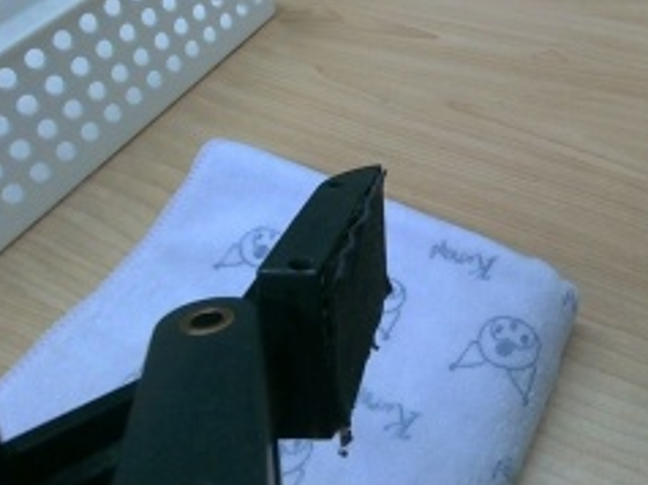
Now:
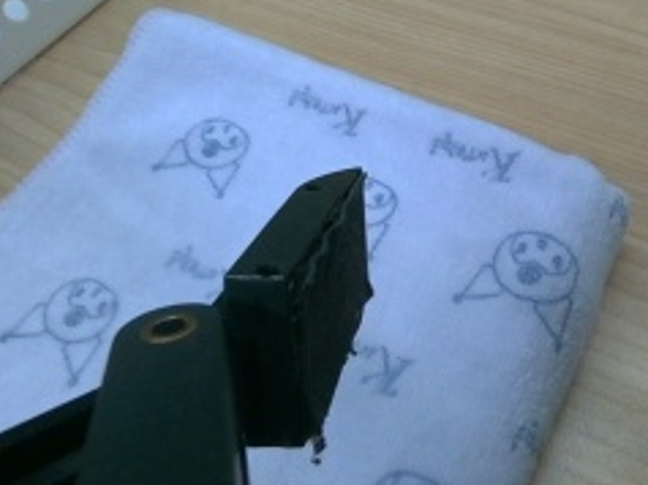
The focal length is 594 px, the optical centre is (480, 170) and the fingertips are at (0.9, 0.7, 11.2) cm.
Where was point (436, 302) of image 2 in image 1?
[437, 370]
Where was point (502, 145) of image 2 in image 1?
[484, 251]
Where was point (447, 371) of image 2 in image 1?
[446, 421]
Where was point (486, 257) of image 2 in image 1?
[472, 336]
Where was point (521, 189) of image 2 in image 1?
[498, 285]
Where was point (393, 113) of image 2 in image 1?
[402, 224]
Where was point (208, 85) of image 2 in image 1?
[256, 201]
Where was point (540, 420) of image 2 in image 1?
[513, 457]
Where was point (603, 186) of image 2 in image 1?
[558, 282]
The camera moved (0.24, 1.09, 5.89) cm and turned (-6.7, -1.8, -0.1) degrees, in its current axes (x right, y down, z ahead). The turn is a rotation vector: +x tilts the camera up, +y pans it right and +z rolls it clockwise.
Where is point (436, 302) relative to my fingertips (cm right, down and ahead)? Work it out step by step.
Same point in image 1: (437, 370)
Lens distortion: small
With the camera's turn undone = (437, 370) rotated by (6.7, 1.8, 0.1) degrees = (457, 295)
Shift in x = 457 - 436 = 21 px
Pixels from centre = 457 - 480 = -23 px
Depth = (focal length × move right - pixels from centre × move ahead) / shift = (594 × 0.24 - (-23) × 5.89) / 21 = (142.56 - (-135.47)) / 21 = 278.03 / 21 = 13.2 cm
Right of the camera = (x - centre x) × depth / focal length = (436 - 480) × 13.2 / 594 = -1.0 cm
Down from the camera = (y - centre y) × depth / focal length = (302 - 170) × 13.2 / 594 = 2.9 cm
Offset = (right, down, depth) - fingertips = (-1.0, 2.9, 13.2) - (0.9, 0.7, 11.2) = (-1.9, 2.2, 2.0) cm
Would closing now pinch that exact spot? no
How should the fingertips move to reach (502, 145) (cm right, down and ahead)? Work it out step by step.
Same point in image 1: (484, 251)
Lens distortion: small
With the camera's turn undone = (484, 251) rotated by (6.7, 1.8, 0.1) degrees = (502, 181)
Shift in y = 181 - 145 = 36 px
Pixels from centre = 181 - 170 = 11 px
Depth = (focal length × move down - pixels from centre × move ahead) / shift = (594 × 1.09 - 11 × 5.89) / 36 = (647.46 - 64.79) / 36 = 582.67 / 36 = 16.2 cm
Right of the camera = (x - centre x) × depth / focal length = (502 - 480) × 16.2 / 594 = 0.6 cm
Down from the camera = (y - centre y) × depth / focal length = (145 - 170) × 16.2 / 594 = -0.7 cm
Offset = (right, down, depth) - fingertips = (0.6, -0.7, 16.2) - (0.9, 0.7, 11.2) = (-0.3, -1.4, 5.0) cm
Would closing now pinch that exact spot? no
